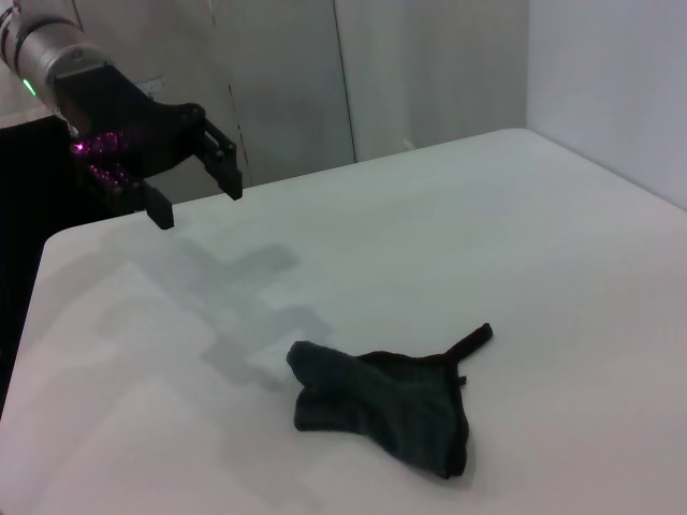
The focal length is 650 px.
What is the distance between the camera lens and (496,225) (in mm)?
623

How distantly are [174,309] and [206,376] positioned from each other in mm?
102

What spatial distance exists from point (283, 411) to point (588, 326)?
0.229m

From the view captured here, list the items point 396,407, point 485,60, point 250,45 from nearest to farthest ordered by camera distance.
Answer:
point 396,407 → point 485,60 → point 250,45

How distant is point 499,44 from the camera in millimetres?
994

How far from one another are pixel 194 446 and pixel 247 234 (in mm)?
286

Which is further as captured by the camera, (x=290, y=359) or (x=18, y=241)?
(x=18, y=241)

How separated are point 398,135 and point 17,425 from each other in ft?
3.742

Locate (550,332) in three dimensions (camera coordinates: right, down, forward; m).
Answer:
(0.146, 0.053, 0.478)

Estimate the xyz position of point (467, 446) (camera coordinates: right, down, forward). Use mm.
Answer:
(70, 112, 391)

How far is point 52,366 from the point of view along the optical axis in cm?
50.1

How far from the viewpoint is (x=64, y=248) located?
671 mm

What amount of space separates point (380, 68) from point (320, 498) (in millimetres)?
1233

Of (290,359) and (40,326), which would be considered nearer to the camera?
(290,359)

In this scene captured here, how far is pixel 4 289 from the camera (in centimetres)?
117.5

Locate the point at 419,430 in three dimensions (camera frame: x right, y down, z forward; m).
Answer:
(0.041, 0.103, 0.391)

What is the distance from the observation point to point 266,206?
71.2cm

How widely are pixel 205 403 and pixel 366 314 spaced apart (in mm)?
143

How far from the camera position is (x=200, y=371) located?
0.477m

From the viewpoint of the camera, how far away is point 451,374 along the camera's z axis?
17.34 inches

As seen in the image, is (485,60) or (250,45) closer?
(485,60)

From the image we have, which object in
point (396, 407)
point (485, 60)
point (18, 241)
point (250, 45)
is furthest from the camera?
point (250, 45)

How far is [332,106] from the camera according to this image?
5.674 ft
